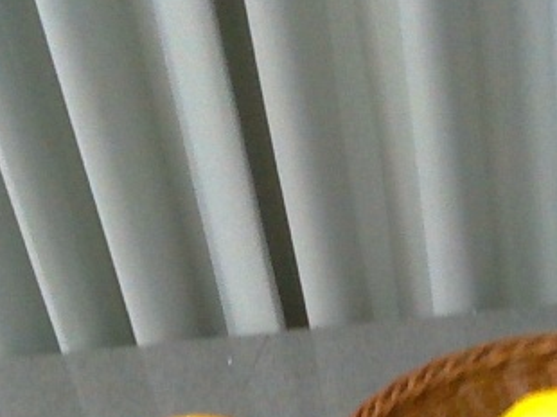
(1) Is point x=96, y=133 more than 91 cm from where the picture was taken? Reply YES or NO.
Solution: NO
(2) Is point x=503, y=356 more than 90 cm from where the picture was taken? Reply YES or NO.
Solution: NO
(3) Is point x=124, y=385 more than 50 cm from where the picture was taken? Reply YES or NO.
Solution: YES
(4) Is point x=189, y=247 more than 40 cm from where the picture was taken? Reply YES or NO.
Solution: YES
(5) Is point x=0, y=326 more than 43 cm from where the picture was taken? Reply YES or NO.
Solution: YES
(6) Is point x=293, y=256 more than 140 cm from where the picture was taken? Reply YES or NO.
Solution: NO
